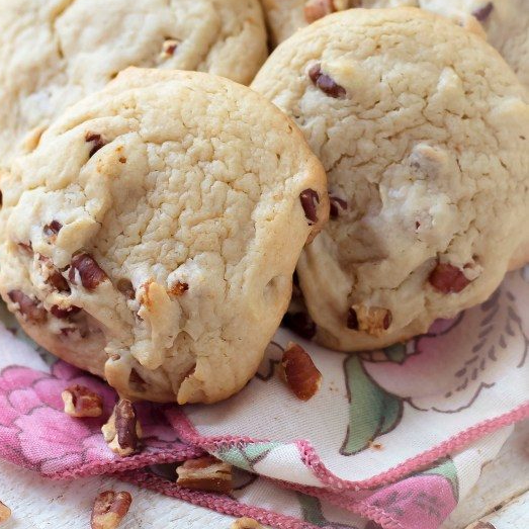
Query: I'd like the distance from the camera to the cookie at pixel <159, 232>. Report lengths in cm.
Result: 35.7 centimeters
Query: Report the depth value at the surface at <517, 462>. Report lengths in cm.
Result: 37.5 centimeters
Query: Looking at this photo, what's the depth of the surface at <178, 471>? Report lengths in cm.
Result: 36.5 centimeters
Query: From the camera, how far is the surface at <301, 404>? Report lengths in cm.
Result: 37.1 centimeters
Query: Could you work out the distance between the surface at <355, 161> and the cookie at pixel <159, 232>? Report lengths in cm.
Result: 4.8 centimeters
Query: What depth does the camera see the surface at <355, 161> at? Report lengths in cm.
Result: 37.0 centimeters
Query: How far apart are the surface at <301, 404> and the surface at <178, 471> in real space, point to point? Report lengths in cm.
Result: 3.2 centimeters
